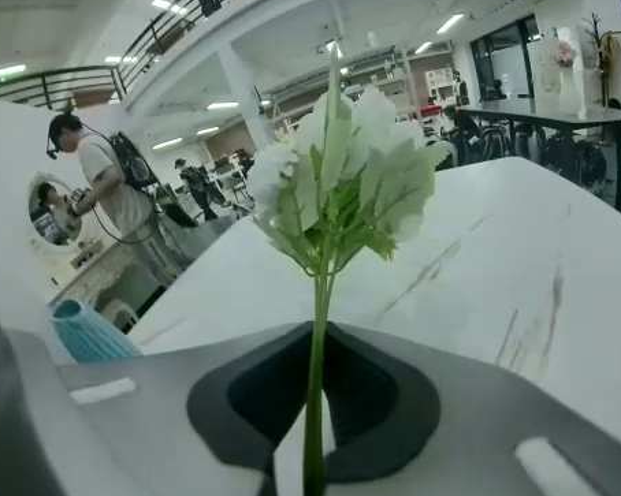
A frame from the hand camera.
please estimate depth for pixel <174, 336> Approx. 0.252 m.
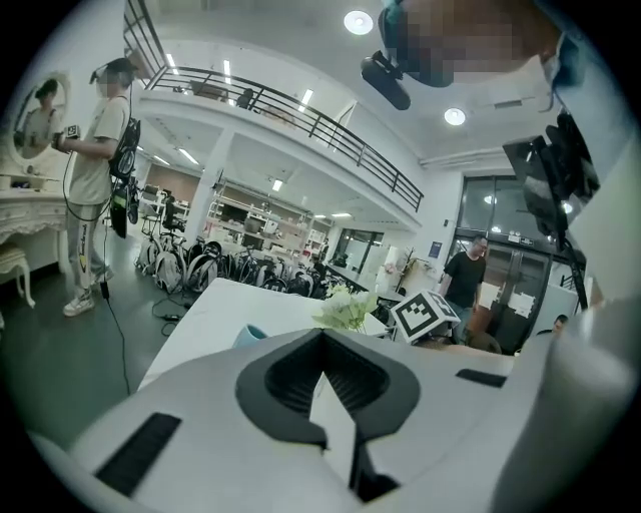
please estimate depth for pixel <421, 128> Approx. 3.214 m.
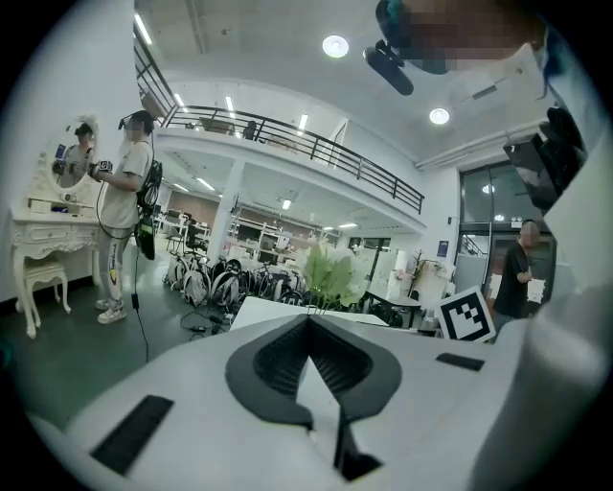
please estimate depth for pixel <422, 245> Approx. 3.627 m.
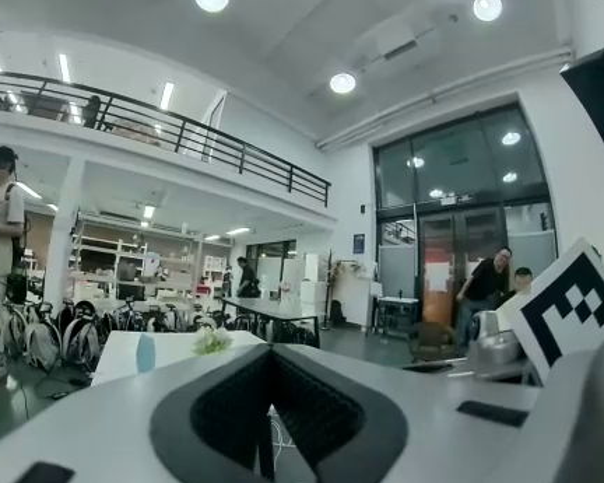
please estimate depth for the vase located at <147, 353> Approx. 0.465 m.
